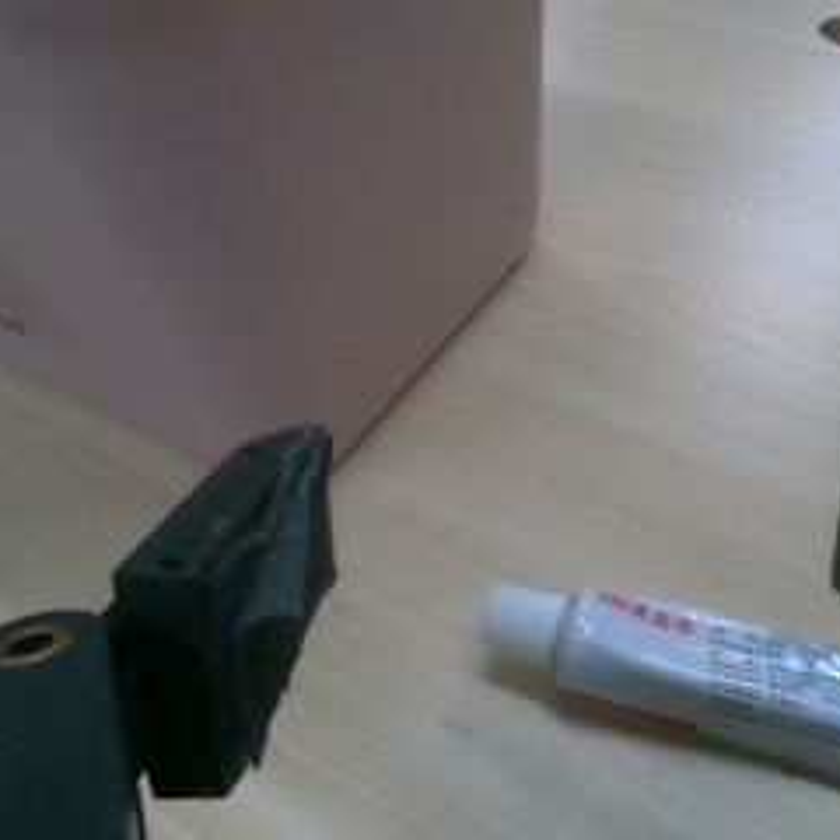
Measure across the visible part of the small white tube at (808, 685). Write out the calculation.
Actual span ≈ 2.2 cm
Edges: (786, 757), (821, 647)
Span in pixels = √((821 − 786)² + (757 − 647)²) = 115 px
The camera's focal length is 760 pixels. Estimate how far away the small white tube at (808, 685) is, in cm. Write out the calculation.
Depth = focal length × actual span / span in pixels = 760 × 2.2 / 115 = 14.5 cm
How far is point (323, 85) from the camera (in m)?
0.151
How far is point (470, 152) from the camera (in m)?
0.212
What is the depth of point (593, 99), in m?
0.359
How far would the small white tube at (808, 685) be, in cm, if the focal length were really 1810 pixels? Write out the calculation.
Depth = focal length × actual span / span in pixels = 1810 × 2.2 / 115 = 34.6 cm
